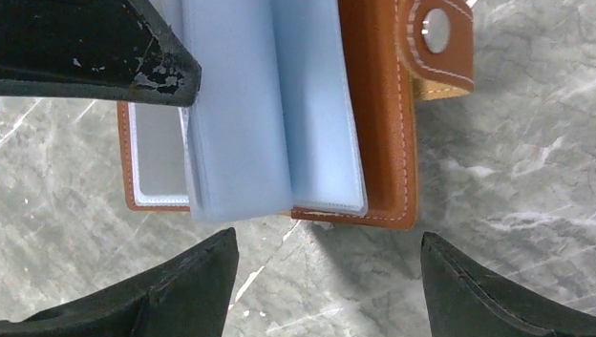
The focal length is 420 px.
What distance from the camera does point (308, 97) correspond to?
14.0 cm

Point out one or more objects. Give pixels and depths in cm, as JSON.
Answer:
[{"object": "card holder", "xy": [379, 95], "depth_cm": 12.9}]

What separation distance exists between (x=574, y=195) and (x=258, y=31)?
0.117 meters

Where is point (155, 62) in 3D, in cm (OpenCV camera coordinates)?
(-3.7, -2.8, 11.6)

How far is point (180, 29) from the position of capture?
12.8cm

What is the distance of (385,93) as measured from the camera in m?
0.128

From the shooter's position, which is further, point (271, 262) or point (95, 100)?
point (95, 100)

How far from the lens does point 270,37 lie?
145 mm

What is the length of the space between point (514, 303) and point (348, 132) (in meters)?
0.070

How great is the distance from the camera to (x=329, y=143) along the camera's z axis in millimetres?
135

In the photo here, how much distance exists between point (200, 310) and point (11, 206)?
23.5 cm

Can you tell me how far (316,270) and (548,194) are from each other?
9.5 cm

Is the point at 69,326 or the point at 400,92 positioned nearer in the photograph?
the point at 69,326

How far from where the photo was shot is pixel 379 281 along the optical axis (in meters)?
0.161

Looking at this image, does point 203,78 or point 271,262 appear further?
point 271,262

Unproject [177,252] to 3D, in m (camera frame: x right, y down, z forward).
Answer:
(-0.060, 0.042, 0.214)

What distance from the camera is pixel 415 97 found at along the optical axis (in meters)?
0.130

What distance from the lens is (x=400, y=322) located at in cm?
15.6
